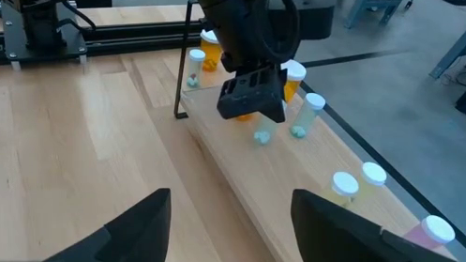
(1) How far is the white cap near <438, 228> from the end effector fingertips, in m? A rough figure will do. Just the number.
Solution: 0.28
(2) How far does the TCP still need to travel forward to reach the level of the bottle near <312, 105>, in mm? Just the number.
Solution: 291
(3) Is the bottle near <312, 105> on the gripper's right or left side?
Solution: right
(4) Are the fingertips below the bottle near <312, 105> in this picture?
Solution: yes
